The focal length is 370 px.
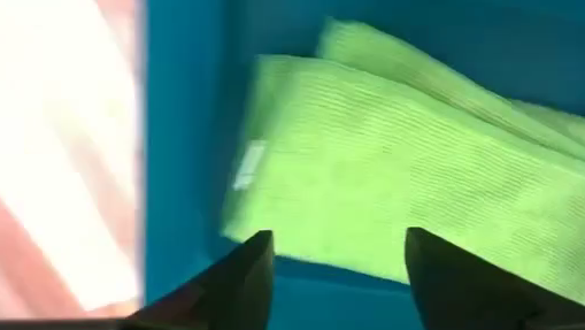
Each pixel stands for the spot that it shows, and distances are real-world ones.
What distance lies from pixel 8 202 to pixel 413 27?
227mm

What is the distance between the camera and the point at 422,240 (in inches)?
3.69

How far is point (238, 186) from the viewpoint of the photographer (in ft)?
0.526

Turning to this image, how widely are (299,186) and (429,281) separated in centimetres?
8.0

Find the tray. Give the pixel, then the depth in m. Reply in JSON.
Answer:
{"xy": [185, 108], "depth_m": 0.157}

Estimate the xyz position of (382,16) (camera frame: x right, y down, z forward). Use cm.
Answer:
(4.0, -6.6, 16.8)

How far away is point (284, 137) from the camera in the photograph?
148 millimetres

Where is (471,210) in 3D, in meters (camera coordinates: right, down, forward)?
(0.084, 0.022, 0.171)

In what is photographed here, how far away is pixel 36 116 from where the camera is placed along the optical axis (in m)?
0.186

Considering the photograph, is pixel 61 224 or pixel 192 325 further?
pixel 61 224

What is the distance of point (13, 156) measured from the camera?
194mm

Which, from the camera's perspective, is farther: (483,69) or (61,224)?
(61,224)

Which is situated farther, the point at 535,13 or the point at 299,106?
the point at 535,13

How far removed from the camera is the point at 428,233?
98 millimetres

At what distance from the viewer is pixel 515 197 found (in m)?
0.167

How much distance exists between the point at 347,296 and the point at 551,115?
14.0cm

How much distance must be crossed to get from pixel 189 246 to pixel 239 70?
9.2 cm

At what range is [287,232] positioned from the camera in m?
0.168
